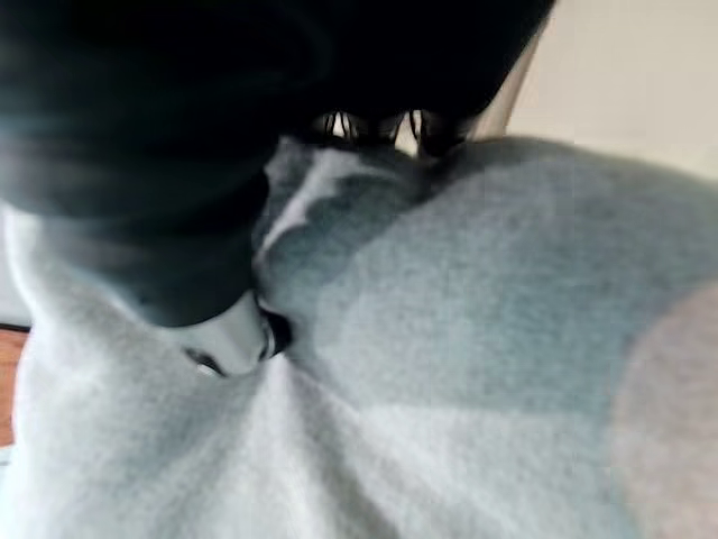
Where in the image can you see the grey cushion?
[471,371]

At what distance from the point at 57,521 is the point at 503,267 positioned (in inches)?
5.83

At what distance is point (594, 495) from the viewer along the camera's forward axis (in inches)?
3.00

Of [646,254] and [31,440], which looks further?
[31,440]

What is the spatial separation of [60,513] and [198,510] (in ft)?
0.138

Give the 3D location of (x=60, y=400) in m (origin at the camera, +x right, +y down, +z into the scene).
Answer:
(-0.090, 0.036, 0.113)

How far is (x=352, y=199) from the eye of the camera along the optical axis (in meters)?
0.099

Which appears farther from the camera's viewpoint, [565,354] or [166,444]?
[166,444]

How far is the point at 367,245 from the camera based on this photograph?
3.83 inches

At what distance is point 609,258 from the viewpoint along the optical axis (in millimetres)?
82

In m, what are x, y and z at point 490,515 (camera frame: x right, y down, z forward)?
(0.035, 0.055, 0.085)

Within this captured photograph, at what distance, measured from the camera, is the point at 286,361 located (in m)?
0.113

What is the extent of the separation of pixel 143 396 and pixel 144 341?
0.060ft

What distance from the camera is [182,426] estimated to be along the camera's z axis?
0.368 ft

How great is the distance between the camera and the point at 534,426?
0.269 ft

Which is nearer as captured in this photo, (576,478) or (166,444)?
(576,478)

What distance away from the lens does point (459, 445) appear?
87 millimetres

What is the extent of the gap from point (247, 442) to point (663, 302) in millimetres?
115
